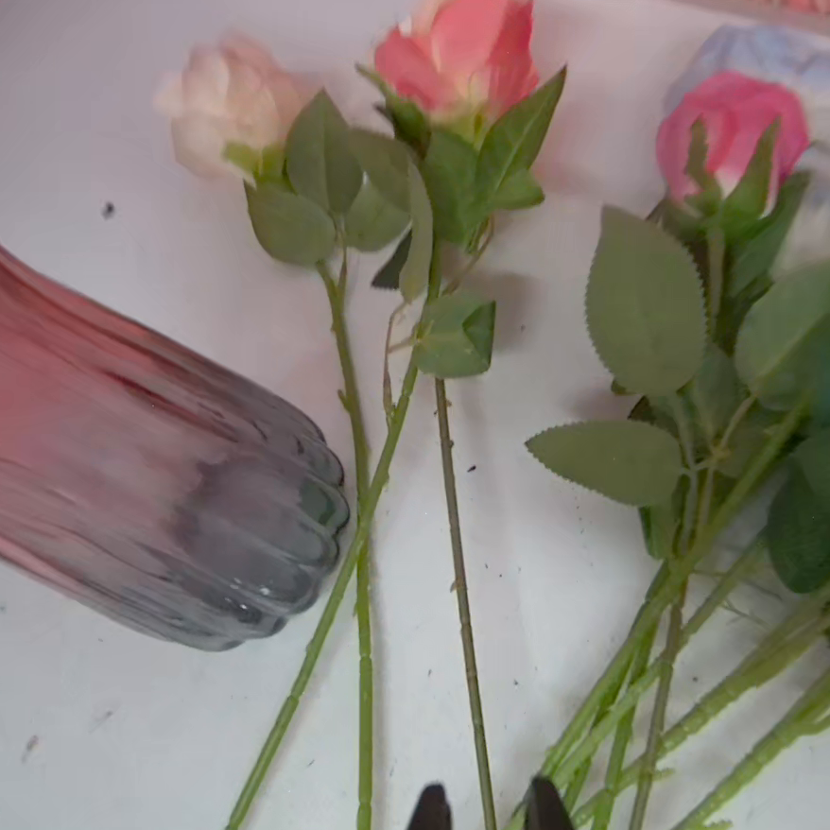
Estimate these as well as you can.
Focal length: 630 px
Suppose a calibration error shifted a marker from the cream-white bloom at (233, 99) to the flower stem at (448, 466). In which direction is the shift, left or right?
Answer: right
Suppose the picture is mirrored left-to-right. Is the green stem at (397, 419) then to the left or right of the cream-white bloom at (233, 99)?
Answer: left
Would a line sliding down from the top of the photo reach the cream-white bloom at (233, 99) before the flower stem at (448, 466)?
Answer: yes
